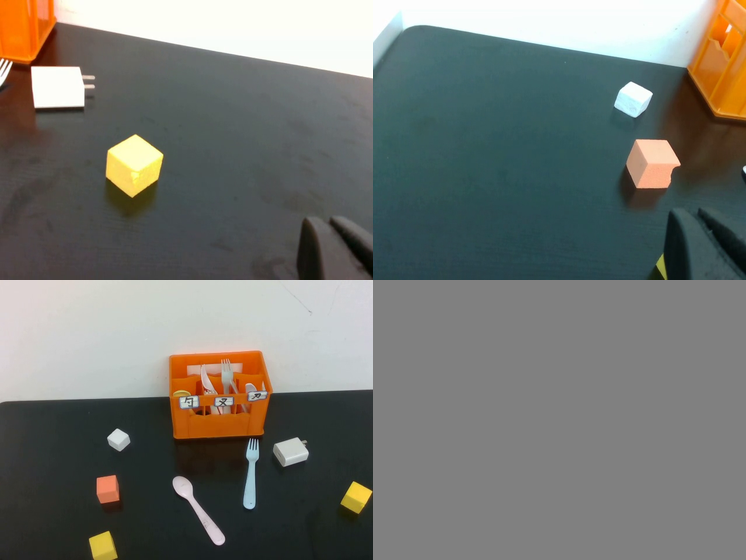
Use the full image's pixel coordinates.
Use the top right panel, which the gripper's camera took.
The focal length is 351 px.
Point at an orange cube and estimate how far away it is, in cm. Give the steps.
Pixel: (653, 163)
Edge pixels: (626, 164), (680, 164)
Span in the image = 680 - 626 = 54 px
Physical span ~ 5.8 cm
Depth = focal length * physical span / span in the image = 351 * 5.8 / 54 = 37.7 cm
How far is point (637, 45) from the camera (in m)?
0.596
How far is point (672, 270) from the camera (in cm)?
10.6
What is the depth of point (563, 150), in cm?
39.5
